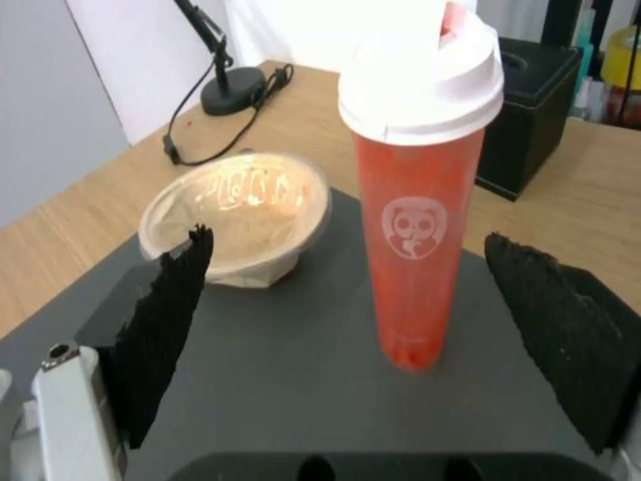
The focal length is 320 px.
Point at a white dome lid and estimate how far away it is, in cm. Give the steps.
Location: (417, 87)
Opposite edges: (342, 72), (503, 72)
Apparent span = 503 - 342 = 161 px
Physical span ≈ 8.4 cm
Distance = focal length * physical span / apparent span = 320 * 8.4 / 161 = 16.7 cm
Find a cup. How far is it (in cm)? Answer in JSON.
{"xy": [417, 132], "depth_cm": 15.4}
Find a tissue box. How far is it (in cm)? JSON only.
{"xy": [541, 72], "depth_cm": 35.7}
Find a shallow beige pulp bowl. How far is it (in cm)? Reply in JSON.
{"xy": [266, 202], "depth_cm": 38.5}
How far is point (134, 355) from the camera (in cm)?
7.6
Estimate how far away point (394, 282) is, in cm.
22.1
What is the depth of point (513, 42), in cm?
41.4
